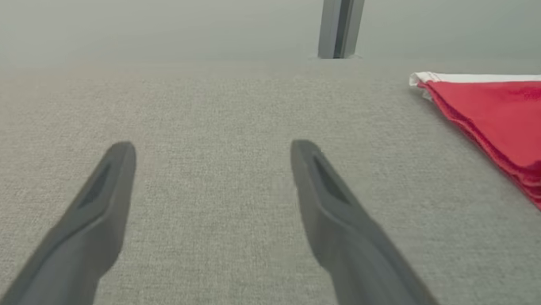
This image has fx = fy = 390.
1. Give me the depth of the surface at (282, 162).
Approximately 27.6 cm.
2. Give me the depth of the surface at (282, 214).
Approximately 24.1 cm.
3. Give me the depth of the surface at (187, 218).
Approximately 23.5 cm.
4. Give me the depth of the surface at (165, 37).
Approximately 67.3 cm.
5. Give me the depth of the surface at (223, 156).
Approximately 28.0 cm.
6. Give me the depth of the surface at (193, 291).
Approximately 20.1 cm.
